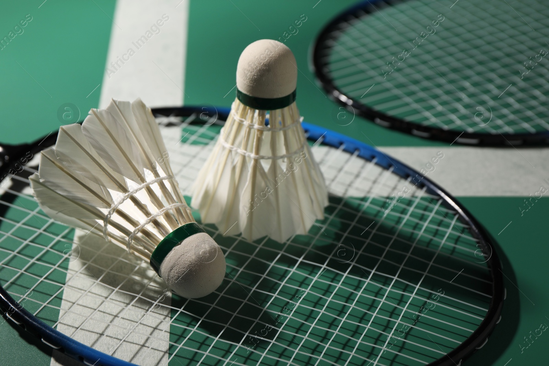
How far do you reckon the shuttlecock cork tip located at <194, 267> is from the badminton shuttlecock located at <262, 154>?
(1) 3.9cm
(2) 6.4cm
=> 2
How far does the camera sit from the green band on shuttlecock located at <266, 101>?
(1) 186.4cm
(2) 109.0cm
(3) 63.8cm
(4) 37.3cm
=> 4
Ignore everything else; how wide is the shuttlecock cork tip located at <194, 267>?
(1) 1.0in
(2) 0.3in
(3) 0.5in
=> 1
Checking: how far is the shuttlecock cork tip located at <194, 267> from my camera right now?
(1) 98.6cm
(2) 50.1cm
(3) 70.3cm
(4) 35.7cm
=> 4
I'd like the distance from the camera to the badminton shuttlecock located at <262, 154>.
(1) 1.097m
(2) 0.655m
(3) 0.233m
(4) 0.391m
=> 4
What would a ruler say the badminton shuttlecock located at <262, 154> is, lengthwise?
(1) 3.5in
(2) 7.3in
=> 1
